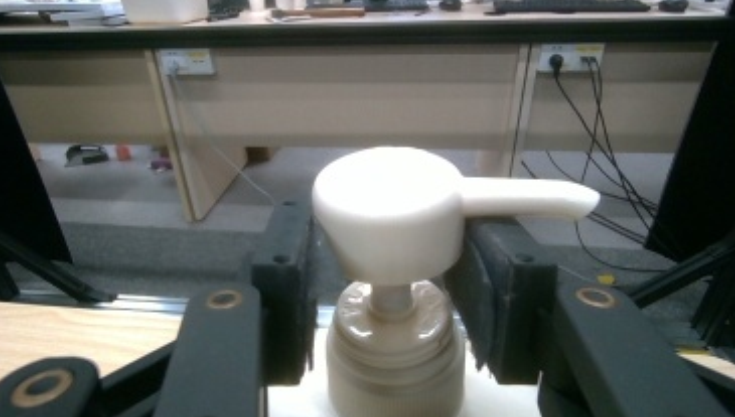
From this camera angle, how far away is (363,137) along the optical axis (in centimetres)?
145.4

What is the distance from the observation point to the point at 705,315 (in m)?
1.147

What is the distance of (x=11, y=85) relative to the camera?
1519mm

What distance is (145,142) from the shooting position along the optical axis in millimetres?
1568

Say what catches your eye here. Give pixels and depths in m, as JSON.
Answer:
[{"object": "pump bottle", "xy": [393, 258], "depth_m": 0.085}]

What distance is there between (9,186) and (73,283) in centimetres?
33.2

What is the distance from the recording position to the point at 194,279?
4.700 ft

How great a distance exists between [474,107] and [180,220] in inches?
47.45

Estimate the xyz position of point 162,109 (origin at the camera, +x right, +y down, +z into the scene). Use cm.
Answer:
(-71.6, -34.3, 147.4)

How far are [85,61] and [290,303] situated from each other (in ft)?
5.709

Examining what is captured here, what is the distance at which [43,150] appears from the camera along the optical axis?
2.312m

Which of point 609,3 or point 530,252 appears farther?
point 609,3

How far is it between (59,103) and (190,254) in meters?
0.744

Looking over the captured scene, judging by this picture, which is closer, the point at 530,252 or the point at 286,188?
the point at 530,252

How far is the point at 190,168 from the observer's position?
5.294ft

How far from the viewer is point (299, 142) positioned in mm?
1493

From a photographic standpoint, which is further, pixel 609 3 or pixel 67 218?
pixel 67 218

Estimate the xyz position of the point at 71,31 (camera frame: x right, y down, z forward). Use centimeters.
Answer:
(-63.8, -38.2, 89.3)
